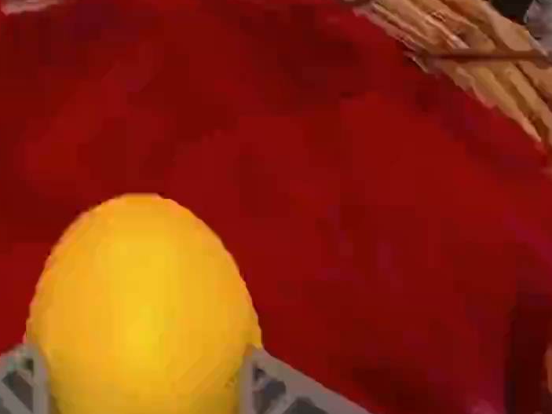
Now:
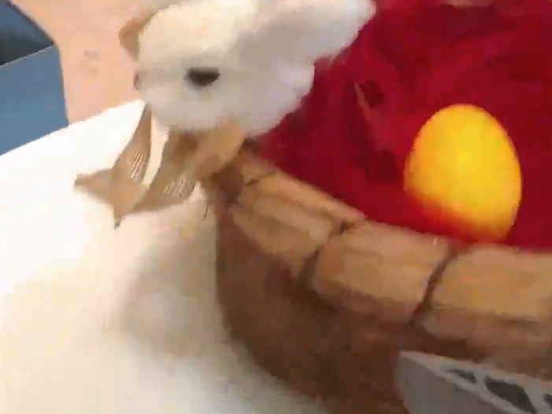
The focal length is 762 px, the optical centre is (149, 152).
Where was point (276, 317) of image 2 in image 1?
out of view
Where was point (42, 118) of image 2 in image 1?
out of view
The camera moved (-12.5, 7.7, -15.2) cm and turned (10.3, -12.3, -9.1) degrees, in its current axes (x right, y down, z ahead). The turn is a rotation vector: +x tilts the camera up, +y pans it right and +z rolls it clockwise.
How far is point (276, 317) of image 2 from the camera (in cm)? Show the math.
In image 1: out of view, so can't triangulate
Depth ~ 28.6 cm
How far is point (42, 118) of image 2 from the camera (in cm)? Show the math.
In image 1: out of view, so can't triangulate
Depth ~ 147.6 cm
